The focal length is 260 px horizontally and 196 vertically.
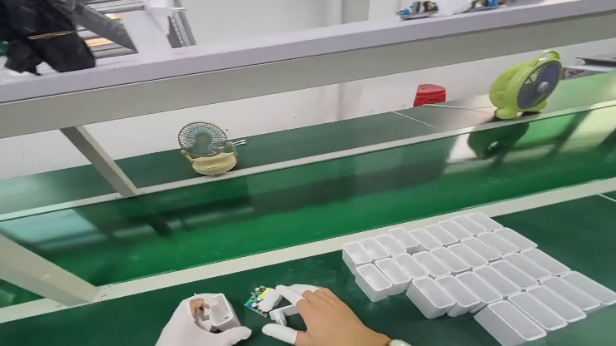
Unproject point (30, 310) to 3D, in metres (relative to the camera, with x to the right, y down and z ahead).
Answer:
(-0.516, 0.339, 0.387)

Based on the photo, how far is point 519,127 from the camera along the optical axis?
49.57 inches

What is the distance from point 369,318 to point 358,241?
167 millimetres

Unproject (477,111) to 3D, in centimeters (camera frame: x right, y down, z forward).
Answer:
(81.1, -37.8, 143.7)

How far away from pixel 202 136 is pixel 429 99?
7.306 ft

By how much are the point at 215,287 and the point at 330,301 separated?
22.9 cm

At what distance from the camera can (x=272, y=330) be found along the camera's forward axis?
32.5cm

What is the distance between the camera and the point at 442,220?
54.0cm

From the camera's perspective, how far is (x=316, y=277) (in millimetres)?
463

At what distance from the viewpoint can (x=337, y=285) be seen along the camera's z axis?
44.4 cm

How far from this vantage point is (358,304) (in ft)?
1.377

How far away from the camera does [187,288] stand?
45.4 centimetres

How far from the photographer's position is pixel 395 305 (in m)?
0.414

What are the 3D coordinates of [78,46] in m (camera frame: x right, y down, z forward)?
(-0.251, -0.181, 0.281)

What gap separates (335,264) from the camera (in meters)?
0.488
